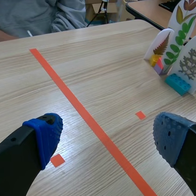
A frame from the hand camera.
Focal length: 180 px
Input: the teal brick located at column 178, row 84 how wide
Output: 0.037 m
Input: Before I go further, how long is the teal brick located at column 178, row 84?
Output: 0.071 m
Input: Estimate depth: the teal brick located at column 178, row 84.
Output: 0.496 m
